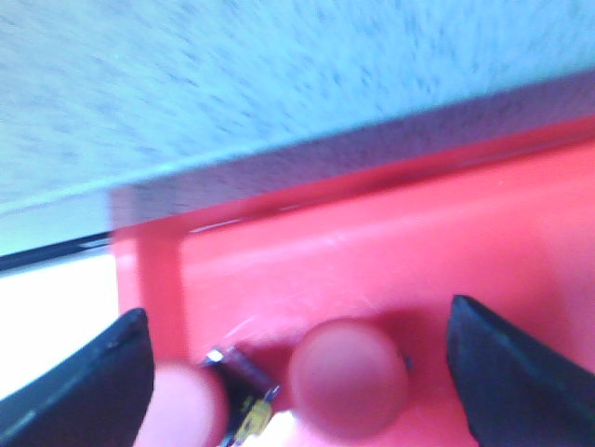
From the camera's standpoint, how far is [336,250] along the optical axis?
233mm

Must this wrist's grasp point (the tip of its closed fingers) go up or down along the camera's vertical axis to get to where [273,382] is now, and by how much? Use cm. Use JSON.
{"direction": "down", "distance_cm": 4.9}

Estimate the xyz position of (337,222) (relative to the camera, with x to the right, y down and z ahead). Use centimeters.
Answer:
(2.2, 0.5, 23.5)

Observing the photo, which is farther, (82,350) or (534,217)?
(534,217)

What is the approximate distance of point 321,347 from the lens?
0.149m

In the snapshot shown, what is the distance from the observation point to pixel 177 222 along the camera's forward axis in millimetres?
236

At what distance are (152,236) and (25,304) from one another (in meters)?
0.093

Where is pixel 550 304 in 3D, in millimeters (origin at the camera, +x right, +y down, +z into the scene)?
(115, 41, 208)

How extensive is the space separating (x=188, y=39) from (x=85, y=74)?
4.1 centimetres

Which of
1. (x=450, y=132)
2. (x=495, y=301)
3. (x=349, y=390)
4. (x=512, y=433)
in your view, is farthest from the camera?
(x=495, y=301)

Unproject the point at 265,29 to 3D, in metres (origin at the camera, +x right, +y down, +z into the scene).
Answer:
(-0.010, -0.065, 0.162)

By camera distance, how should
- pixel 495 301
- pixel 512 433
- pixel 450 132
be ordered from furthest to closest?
pixel 495 301 > pixel 450 132 > pixel 512 433

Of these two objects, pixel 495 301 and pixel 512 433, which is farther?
pixel 495 301

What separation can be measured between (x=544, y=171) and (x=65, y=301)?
259mm

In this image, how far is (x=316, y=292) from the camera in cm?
22.9

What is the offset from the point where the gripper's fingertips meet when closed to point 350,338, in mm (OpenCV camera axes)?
(15, 8, 31)

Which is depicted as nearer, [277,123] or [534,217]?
[277,123]

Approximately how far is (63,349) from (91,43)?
0.165 meters

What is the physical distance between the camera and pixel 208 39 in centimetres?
16.6

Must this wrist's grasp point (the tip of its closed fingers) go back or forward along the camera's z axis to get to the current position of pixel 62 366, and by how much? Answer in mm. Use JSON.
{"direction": "back", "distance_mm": 30}

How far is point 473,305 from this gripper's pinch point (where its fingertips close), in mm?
42

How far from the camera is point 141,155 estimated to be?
160 mm

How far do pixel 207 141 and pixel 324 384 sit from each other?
0.290ft

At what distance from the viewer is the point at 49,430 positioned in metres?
0.072

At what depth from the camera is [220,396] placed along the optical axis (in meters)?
0.157

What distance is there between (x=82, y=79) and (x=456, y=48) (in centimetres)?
13.3

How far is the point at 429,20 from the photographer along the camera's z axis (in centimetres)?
15.1
